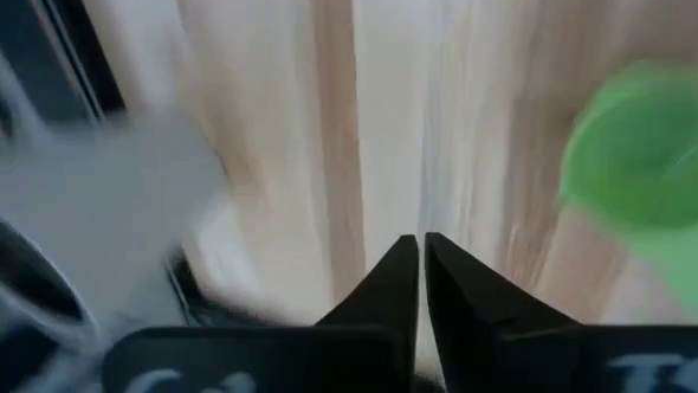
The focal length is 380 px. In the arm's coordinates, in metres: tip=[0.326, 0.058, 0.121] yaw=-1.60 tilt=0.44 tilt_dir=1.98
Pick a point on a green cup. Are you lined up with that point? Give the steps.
Green cup: at (660, 158)
Spot straight below the gripper: (491, 111)
Offset right in the image: about 0.084 m
Offset up in the image: about -0.014 m
Image right, in the arm's axes = (cos(yaw), sin(yaw)) = (cos(-1.60), sin(-1.60)) = (-0.029, -1.000)
Image up, in the arm's axes = (-sin(yaw), cos(yaw)) = (1.000, -0.029)
Move = offset right * image right + offset up * image up = 0.084 * (-0.029, -1.000) + (-0.014) * (1.000, -0.029) = (-0.016, -0.084) m
New position = tip + move = (0.326, 0.058) + (-0.016, -0.084) = (0.310, -0.026) m
Length of the move = sqrt((-0.016)^2 + (-0.084)^2) = 0.086 m
Lined up (within 0.02 m)? 0.086 >= 0.02, so no
